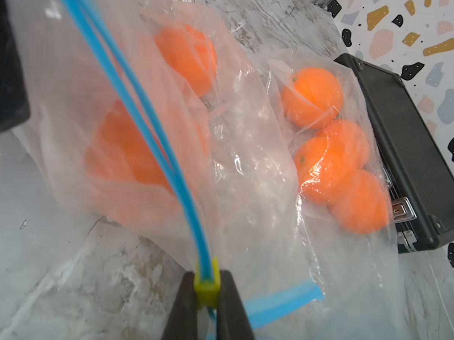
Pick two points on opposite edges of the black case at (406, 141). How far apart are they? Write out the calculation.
Real size ≈ 30.1 cm
Edges: (382, 68), (441, 245)
Size in pixels = sqrt((441 - 382)^2 + (245 - 68)^2) = 187 px
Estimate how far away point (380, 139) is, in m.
0.38
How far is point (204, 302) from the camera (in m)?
0.08
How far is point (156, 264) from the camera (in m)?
0.20
